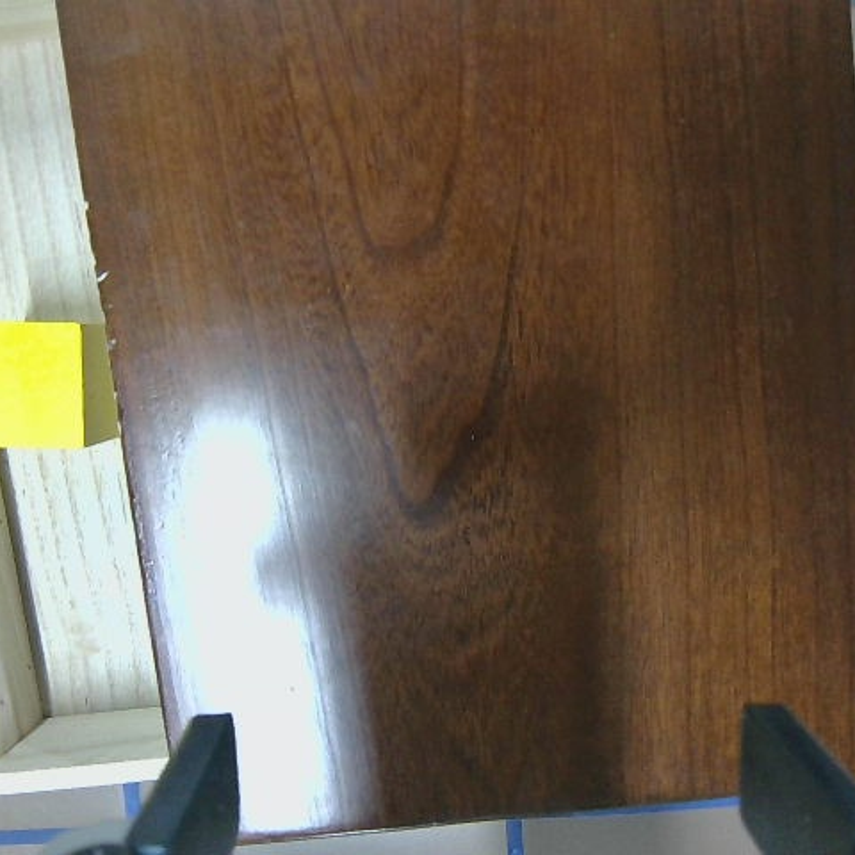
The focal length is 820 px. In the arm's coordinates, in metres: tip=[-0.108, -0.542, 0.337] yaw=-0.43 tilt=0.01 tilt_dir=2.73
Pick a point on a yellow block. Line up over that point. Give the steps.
Yellow block: pixel (34, 382)
Going straight down, the gripper lands at: (459, 557)
Gap right in the image ≈ -0.168 m
Gap up in the image ≈ 0.060 m
Image right, in the arm's axes = (cos(yaw), sin(yaw)) = (cos(-0.43), sin(-0.43)) = (0.909, -0.417)
Image up, in the arm's axes = (-sin(yaw), cos(yaw)) = (0.417, 0.909)
Move = gap right × image right + gap up × image up = -0.168 × (0.909, -0.417) + 0.060 × (0.417, 0.909) = (-0.128, 0.125) m
New position = tip + move = (-0.108, -0.542) + (-0.128, 0.125) = (-0.236, -0.417) m
Length of the move = √((-0.128)² + 0.125²) = 0.179 m
Lined up before moving (within 0.02 m)? 0.179 ≥ 0.02, so no
